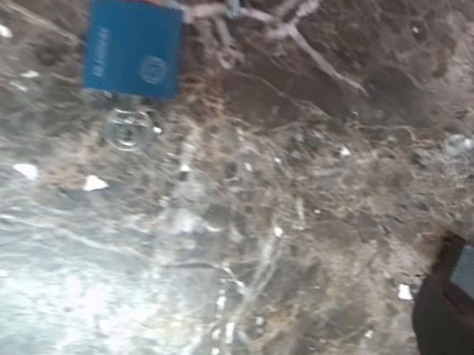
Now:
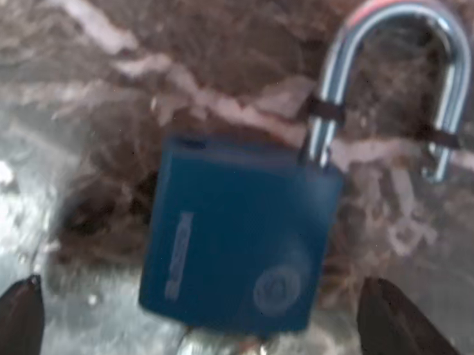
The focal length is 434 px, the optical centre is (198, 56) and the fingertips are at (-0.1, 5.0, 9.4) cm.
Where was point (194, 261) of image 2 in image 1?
[109, 55]
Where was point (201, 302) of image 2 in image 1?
[114, 77]
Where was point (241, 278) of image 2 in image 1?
[134, 63]
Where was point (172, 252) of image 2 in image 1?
[97, 50]
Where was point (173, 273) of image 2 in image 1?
[99, 62]
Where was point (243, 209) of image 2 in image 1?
[133, 24]
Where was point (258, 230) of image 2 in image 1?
[142, 35]
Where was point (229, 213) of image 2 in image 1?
[126, 27]
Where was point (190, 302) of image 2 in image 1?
[108, 77]
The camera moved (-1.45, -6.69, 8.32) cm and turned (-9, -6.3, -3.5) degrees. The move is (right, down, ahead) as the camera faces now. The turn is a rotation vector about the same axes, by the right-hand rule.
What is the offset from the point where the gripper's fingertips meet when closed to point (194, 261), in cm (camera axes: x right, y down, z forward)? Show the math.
Match in image 1: (109, 55)
Lens distortion: small
Corrected for the turn = (109, 55) rotated by (9, 6.3, 3.5) degrees = (159, -17)
Parallax in y = -17 − 261 = -278 px
Pixels from centre = -17 − 56 = -73 px
Depth = (focal length × move down − pixels from centre × move ahead) ÷ parallax = (434 × (-6.69) − (-73) × 8.32) ÷ (-278) = (-2903.46 − (-607.36)) ÷ (-278) = -2296.1 ÷ (-278) = 8.3 cm
Right of the camera ≈ -0.1 cm
Down from the camera ≈ 3.6 cm
Offset = (right, down, depth) − fingertips = (-0.1, 3.6, 8.3) − (-0.1, 5.0, 9.4) = (0.0, -1.4, -1.1) cm
If I closed now, would that point be between the fingertips? no
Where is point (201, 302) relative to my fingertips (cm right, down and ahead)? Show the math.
Match in image 1: (114, 77)
Lens distortion: small
Corrected for the turn = (114, 77) rotated by (9, 6.3, 3.5) degrees = (163, 5)
Parallax in y = 5 − 302 = -297 px
Pixels from centre = 5 − 56 = -51 px
Depth = (focal length × move down − pixels from centre × move ahead) ÷ parallax = (434 × (-6.69) − (-51) × 8.32) ÷ (-297) = (-2903.46 − (-424.32)) ÷ (-297) = -2479.14 ÷ (-297) = 8.3 cm
Right of the camera ≈ 0.1 cm
Down from the camera ≈ 4.4 cm
Offset = (right, down, depth) − fingertips = (0.1, 4.4, 8.3) − (-0.1, 5.0, 9.4) = (0.2, -0.6, -1.1) cm
If I closed now, would that point be between the fingertips? maybe
